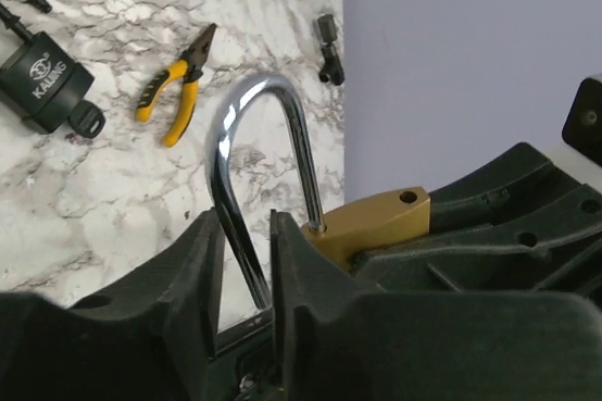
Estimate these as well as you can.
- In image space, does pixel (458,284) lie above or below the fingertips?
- below
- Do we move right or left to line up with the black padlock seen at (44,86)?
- left
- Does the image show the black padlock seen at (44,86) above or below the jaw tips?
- above
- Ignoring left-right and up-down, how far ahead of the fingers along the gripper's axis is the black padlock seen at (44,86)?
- 0.144 m
